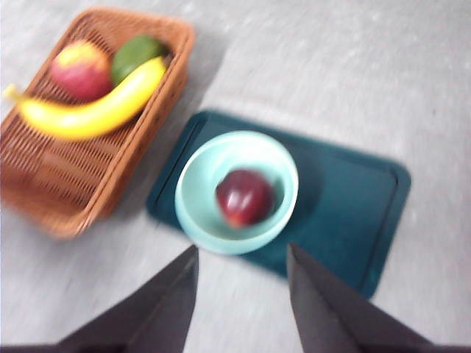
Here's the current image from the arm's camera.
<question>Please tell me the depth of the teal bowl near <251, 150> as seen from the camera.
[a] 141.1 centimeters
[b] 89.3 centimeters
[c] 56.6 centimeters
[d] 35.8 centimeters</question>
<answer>d</answer>
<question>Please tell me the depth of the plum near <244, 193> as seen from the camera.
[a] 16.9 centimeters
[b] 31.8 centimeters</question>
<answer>b</answer>
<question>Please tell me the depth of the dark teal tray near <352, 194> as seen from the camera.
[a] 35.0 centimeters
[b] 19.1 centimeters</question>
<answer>a</answer>
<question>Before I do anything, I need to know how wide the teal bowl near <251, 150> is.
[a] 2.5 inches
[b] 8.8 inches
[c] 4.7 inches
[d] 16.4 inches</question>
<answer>c</answer>
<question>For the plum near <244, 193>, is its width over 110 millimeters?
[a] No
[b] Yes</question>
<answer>a</answer>
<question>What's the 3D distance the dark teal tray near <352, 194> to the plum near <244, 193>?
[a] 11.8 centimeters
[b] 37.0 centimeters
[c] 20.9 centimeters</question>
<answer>a</answer>
